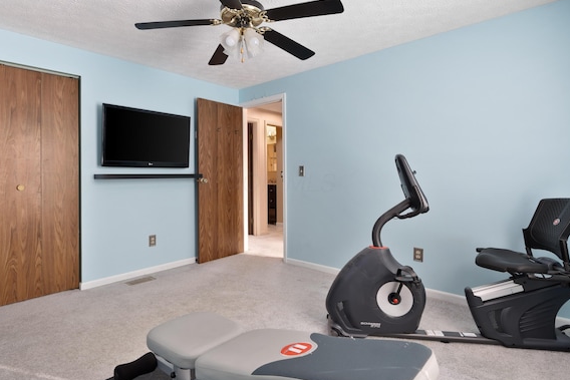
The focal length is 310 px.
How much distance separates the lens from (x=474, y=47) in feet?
8.90

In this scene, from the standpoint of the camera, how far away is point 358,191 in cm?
345

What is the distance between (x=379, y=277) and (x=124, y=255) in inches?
106

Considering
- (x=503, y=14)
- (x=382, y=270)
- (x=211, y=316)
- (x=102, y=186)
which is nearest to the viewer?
(x=211, y=316)

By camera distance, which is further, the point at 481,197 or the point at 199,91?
the point at 199,91

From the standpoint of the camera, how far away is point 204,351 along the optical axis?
3.64 ft

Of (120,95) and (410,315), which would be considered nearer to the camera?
(410,315)

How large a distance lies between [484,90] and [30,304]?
4.29 meters

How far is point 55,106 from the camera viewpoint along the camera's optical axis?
2.88 m

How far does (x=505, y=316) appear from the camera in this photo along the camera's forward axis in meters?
2.08

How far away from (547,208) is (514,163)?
481 mm

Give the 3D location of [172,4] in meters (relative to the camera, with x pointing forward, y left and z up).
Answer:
(2.25, 0.83, 1.37)

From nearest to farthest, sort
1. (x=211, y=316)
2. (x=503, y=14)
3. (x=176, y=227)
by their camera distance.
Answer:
(x=211, y=316) < (x=503, y=14) < (x=176, y=227)

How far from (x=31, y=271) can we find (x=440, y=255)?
372 cm

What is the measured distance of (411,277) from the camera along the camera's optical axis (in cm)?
210

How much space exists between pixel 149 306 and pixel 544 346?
2.84 metres

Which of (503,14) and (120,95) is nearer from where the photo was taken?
(503,14)

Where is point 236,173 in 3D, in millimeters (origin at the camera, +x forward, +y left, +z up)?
(4491, 705, 234)

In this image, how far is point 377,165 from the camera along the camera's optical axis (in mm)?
3314

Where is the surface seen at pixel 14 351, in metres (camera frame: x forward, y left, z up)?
(1.94, 1.71, -1.02)

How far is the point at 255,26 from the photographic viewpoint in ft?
6.70

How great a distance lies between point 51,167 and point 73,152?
241 mm

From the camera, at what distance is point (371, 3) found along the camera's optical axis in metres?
2.31
